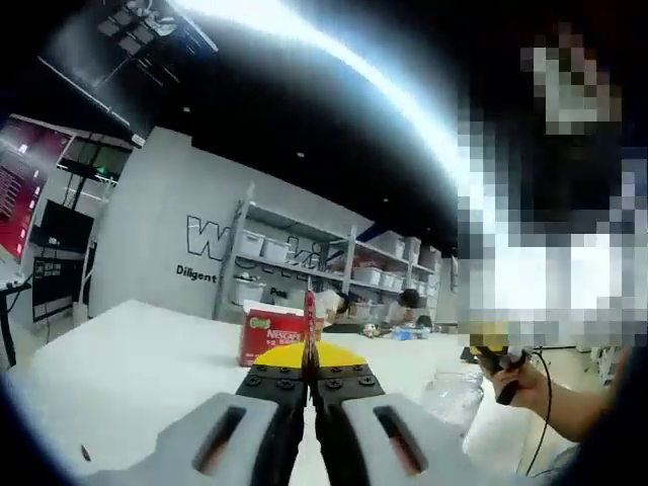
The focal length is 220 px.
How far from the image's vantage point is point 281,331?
0.55 m

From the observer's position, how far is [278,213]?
2400 millimetres

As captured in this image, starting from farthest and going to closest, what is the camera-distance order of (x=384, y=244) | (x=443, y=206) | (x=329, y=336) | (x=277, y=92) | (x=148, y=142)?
(x=384, y=244) → (x=443, y=206) → (x=148, y=142) → (x=277, y=92) → (x=329, y=336)

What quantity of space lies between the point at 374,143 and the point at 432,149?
715 millimetres

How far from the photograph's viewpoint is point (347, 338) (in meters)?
1.19

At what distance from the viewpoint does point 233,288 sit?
2121 millimetres

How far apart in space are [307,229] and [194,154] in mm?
1895

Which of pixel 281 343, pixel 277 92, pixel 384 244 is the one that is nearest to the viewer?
pixel 281 343

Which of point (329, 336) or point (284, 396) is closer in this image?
point (284, 396)

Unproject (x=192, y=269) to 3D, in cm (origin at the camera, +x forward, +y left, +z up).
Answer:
(230.0, 150.2, -30.4)

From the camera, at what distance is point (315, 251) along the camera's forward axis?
3.29 metres

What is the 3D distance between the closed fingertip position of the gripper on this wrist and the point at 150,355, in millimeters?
489

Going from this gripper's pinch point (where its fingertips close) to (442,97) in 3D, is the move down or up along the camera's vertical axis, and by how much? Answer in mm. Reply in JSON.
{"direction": "up", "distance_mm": 1363}

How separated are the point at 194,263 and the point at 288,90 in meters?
2.20

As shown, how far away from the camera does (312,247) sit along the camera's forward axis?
3.27m

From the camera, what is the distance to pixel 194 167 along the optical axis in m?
2.39

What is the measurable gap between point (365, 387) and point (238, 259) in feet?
9.04

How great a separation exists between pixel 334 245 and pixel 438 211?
1983 millimetres

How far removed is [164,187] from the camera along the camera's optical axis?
2.04 meters

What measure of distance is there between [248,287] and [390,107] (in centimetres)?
228.6

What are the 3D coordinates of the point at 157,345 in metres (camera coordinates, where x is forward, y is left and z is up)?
(0.409, 0.425, -0.271)

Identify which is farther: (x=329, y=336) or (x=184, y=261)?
(x=184, y=261)

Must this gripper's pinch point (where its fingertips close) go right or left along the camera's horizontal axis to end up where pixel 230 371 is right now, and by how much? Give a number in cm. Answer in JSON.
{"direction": "left", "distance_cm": 21.1}

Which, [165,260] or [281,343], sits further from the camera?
[165,260]

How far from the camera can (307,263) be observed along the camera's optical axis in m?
3.19

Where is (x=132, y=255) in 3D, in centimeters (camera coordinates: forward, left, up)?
(184.2, 218.6, -12.7)

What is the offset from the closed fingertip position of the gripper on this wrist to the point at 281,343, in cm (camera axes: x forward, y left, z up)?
(42.6, 9.1, -22.7)
